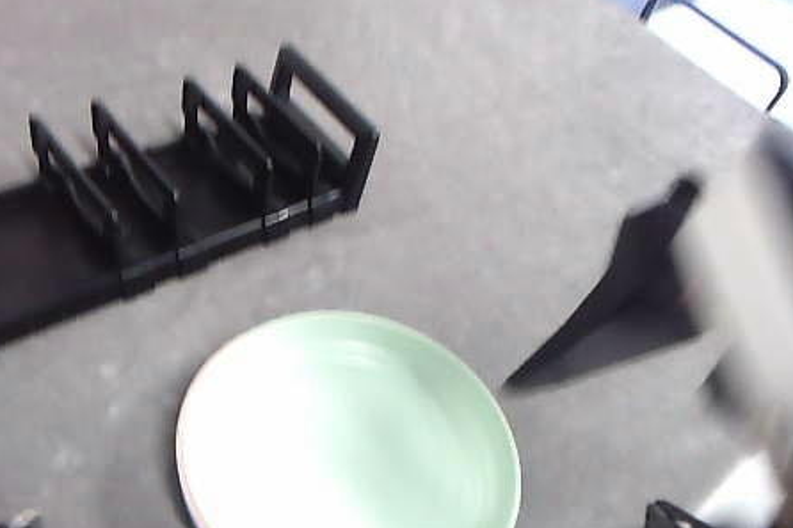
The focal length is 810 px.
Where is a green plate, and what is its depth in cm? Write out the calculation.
Pixel: (347, 459)
Endpoints: (176, 471), (520, 471)
Size in the image = 520 − 176 = 344 px
Physical size ≈ 21.4 cm
Distance = focal length × physical size ÷ size in the image = 810 × 21.4 ÷ 344 = 50.4 cm
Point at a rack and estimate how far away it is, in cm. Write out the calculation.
Pixel: (84, 230)
Endpoints: (29, 118), (104, 304)
Size in the image = √((104 − 29)² + (304 − 118)²) = 201 px
Physical size ≈ 13.4 cm
Distance = focal length × physical size ÷ size in the image = 810 × 13.4 ÷ 201 = 54.0 cm
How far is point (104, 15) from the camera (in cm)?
75.2
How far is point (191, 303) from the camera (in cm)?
56.7
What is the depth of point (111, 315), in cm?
54.5
